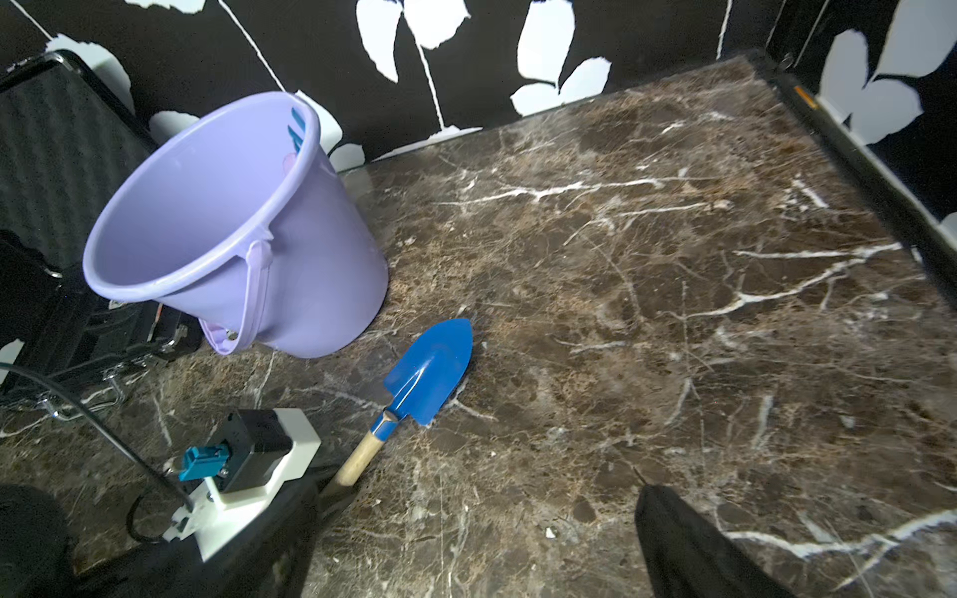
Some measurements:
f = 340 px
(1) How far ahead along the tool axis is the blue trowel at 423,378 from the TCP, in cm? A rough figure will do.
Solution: roughly 18 centimeters
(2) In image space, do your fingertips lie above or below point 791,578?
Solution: above
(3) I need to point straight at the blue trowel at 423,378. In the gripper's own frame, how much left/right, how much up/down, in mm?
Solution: 46 millimeters to the left / 97 millimeters down
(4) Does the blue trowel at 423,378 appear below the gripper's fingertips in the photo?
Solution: no
